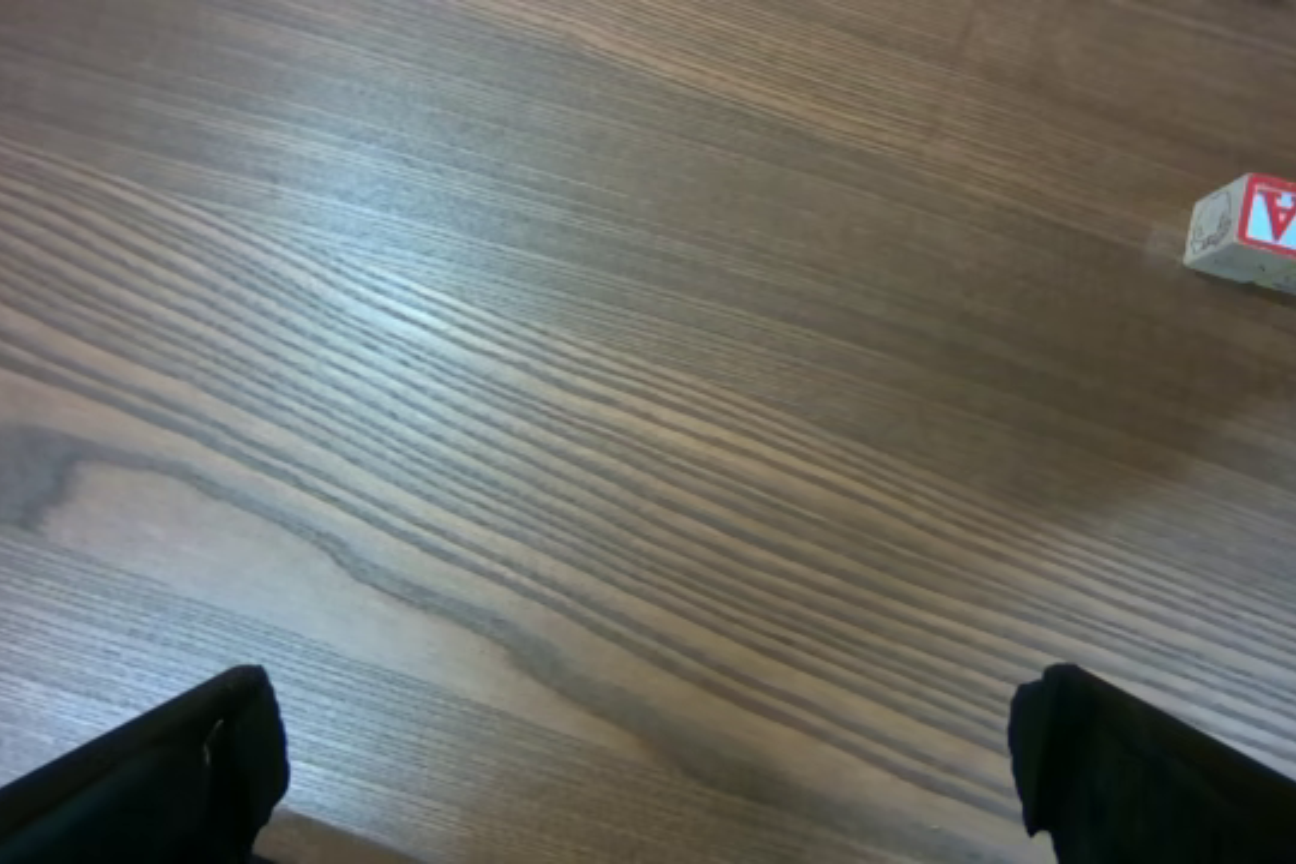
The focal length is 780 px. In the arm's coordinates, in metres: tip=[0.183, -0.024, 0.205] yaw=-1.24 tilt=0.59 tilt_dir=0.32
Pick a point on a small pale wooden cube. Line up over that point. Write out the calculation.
Small pale wooden cube: pixel (1258, 217)
Spot straight below the gripper: (651, 590)
Gap right in the image ≈ 0.235 m
Gap up in the image ≈ 0.149 m
Image right, in the arm's axes = (cos(yaw), sin(yaw)) = (cos(-1.24), sin(-1.24)) = (0.325, -0.946)
Image up, in the arm's axes = (-sin(yaw), cos(yaw)) = (0.946, 0.325)
Move = gap right × image right + gap up × image up = 0.235 × (0.325, -0.946) + 0.149 × (0.946, 0.325) = (0.217, -0.174) m
New position = tip + move = (0.183, -0.024) + (0.217, -0.174) = (0.400, -0.198) m
Distance to move = √(0.217² + (-0.174)²) = 0.278 m
Lined up before the move (within 0.02 m)? 0.278 ≥ 0.02, so no
